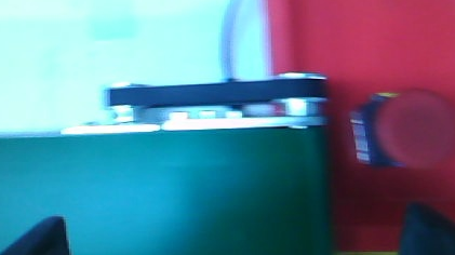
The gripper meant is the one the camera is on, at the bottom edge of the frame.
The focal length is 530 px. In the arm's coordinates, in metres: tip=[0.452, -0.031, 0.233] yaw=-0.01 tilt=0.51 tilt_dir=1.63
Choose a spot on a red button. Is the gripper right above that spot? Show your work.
Red button: pixel (417, 123)
Spot straight below the gripper: (252, 217)
Offset right in the picture ≈ 0.078 m
Offset up in the picture ≈ 0.043 m
Picture right, in the arm's axes = (cos(yaw), sin(yaw)) = (cos(-0.01), sin(-0.01)) = (1.000, -0.010)
Picture up, in the arm's axes = (-sin(yaw), cos(yaw)) = (0.010, 1.000)
Move = offset right · picture right + offset up · picture up = 0.078 · (1.000, -0.010) + 0.043 · (0.010, 1.000) = (0.078, 0.042) m
Goal = tip + move = (0.452, -0.031) + (0.078, 0.042) = (0.530, 0.011) m
Distance to move = √(0.078² + 0.042²) = 0.089 m
Lined up (within 0.02 m)? 0.089 ≥ 0.02, so no
